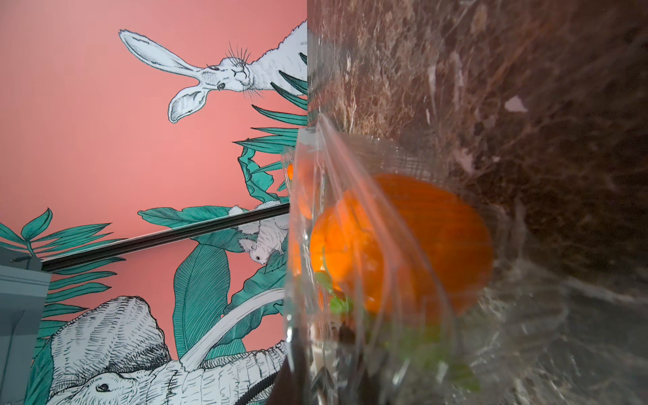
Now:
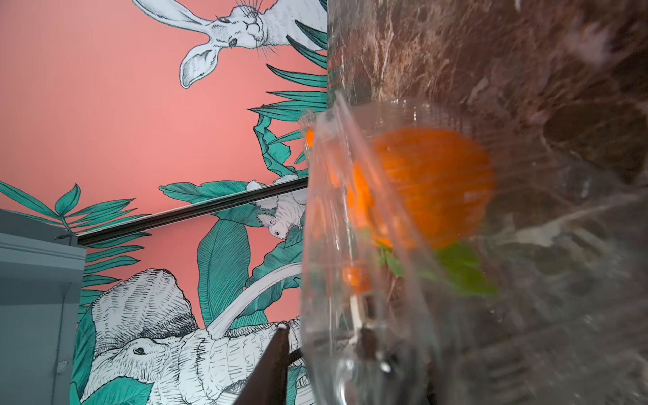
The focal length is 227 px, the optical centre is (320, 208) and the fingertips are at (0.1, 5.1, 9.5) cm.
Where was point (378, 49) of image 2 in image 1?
[346, 112]
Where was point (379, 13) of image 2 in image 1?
[346, 87]
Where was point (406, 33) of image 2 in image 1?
[365, 110]
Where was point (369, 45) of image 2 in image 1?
[340, 107]
